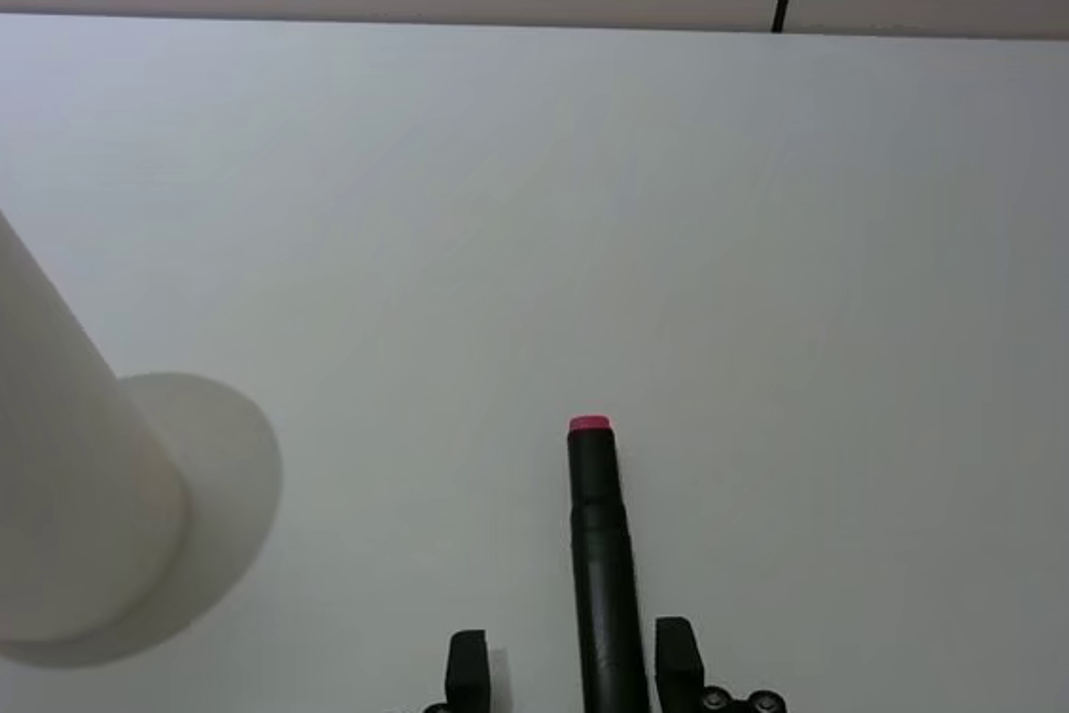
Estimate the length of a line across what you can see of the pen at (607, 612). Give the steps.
Physical span ~ 1.5 cm
Edges: (578, 615), (638, 609)
Span in the image = sqrt((638 - 578)**2 + (615 - 609)**2) = 60 px
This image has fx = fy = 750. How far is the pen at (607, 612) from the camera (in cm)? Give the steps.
Distance = focal length * physical span / span in the image = 750 * 1.5 / 60 = 18.8 cm
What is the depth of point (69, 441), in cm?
15.2
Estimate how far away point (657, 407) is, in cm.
23.5
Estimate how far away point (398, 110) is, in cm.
31.4
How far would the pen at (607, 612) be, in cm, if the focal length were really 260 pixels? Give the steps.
Distance = focal length * physical span / span in the image = 260 * 1.5 / 60 = 6.5 cm
